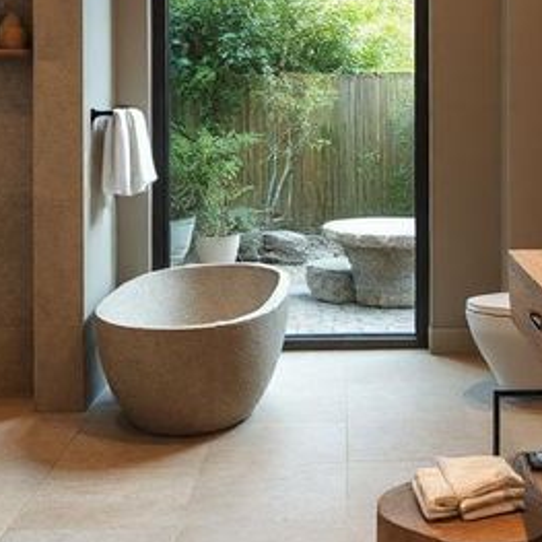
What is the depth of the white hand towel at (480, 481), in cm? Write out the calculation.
Endpoints: (445, 480), (516, 471)
True size ~ 14.8 cm
Size in the image = sqrt((516 - 445)**2 + (480 - 471)**2) = 72 px
Focal length ~ 1050 px
Distance from the camera = focal length * true size / size in the image = 1050 * 14.8 / 72 = 215.8 cm
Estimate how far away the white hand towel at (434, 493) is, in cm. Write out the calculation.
Endpoints: (425, 466), (443, 521)
True size ~ 11.8 cm
Size in the image = sqrt((443 - 425)**2 + (521 - 466)**2) = 58 px
Distance from the camera = focal length * true size / size in the image = 1050 * 11.8 / 58 = 213.6 cm
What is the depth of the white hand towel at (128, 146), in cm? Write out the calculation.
Endpoints: (122, 106), (132, 197)
True size ~ 37.9 cm
Size in the image = sqrt((132 - 122)**2 + (197 - 106)**2) = 92 px
Distance from the camera = focal length * true size / size in the image = 1050 * 37.9 / 92 = 432.6 cm
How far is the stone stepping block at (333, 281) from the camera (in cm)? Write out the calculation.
Endpoints: (305, 280), (353, 280)
True size ~ 23.5 cm
Size in the image = 353 - 305 = 48 px
Distance from the camera = focal length * true size / size in the image = 1050 * 23.5 / 48 = 514.1 cm
